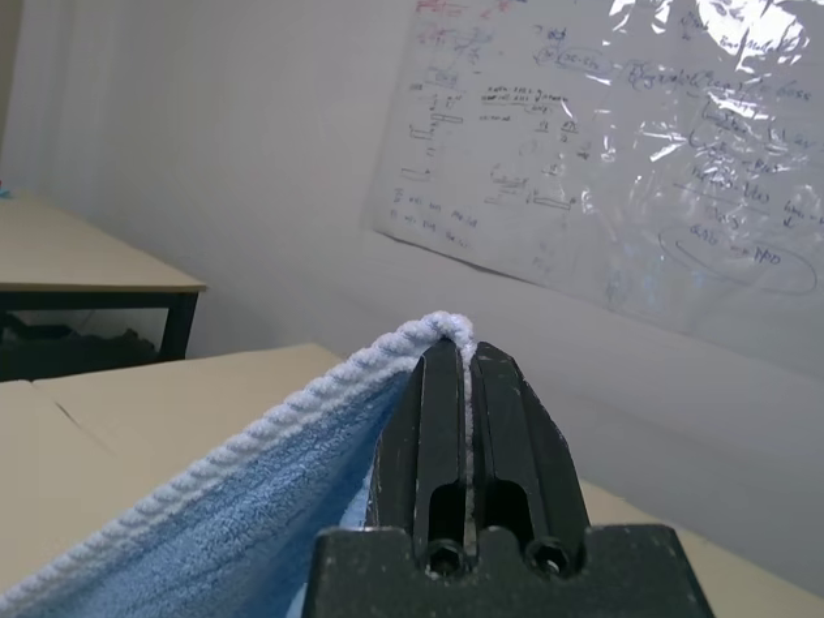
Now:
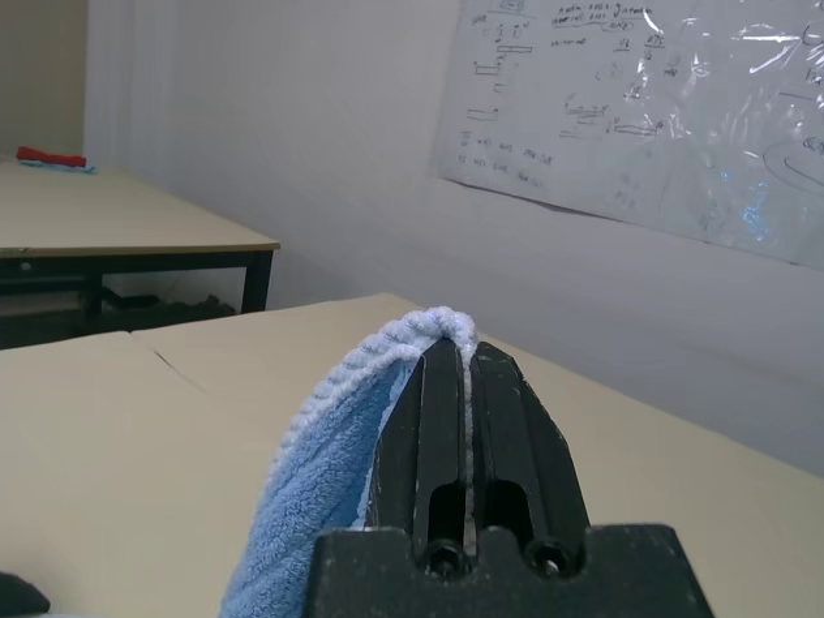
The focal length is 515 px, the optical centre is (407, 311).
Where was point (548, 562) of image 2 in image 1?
on the gripper
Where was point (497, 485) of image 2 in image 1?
on the gripper
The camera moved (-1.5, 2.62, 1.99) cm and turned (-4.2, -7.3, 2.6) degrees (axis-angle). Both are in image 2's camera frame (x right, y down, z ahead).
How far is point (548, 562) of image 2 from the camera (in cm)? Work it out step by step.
Same point in image 1: it moves with the camera, so can't triangulate
Depth ≈ 6.7 cm
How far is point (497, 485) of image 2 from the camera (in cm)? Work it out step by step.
Same point in image 1: it moves with the camera, so can't triangulate
Depth ≈ 7.9 cm
